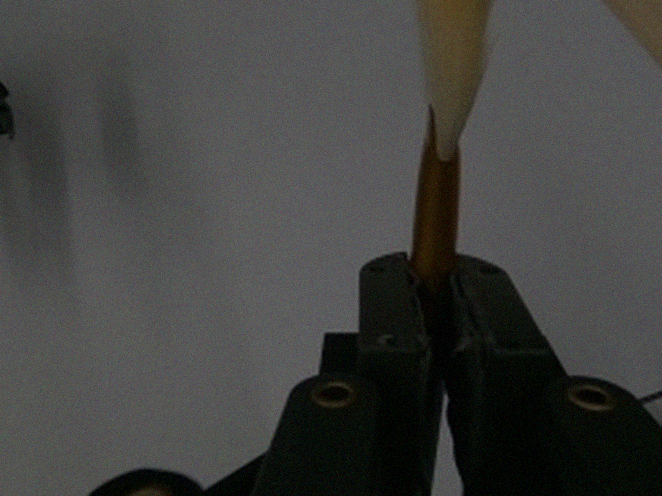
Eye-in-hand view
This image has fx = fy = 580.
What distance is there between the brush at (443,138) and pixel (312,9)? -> 14.3 in.
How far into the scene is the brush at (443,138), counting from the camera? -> 3.7 in.
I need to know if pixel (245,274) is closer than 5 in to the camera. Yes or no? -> No.
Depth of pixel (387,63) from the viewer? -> 15.2 in.
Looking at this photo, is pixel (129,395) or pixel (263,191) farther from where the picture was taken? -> Pixel (263,191).
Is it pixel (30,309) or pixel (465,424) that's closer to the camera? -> Pixel (465,424).
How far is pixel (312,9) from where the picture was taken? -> 16.6 in.
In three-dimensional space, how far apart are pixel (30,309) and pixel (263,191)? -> 5.6 in.
